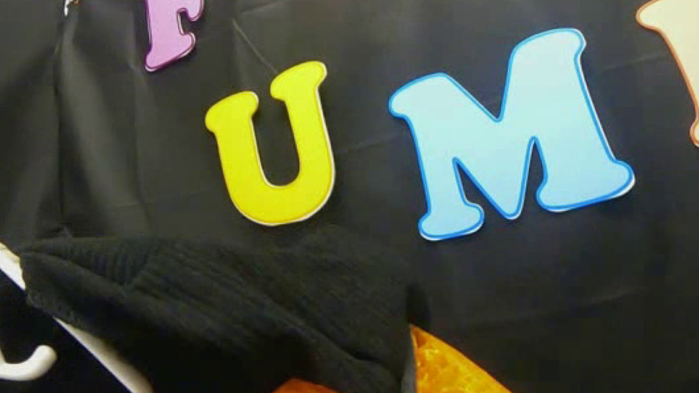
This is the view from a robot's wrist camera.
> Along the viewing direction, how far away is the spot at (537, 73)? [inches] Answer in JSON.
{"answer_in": 23.3}
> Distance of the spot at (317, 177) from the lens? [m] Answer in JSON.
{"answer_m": 0.757}
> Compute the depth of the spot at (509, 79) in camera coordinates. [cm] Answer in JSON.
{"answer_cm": 61.4}
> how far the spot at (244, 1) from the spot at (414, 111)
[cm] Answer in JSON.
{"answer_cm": 52.5}
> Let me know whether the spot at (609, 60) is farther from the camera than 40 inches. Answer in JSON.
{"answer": false}
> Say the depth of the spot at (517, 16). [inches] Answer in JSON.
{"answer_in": 24.0}
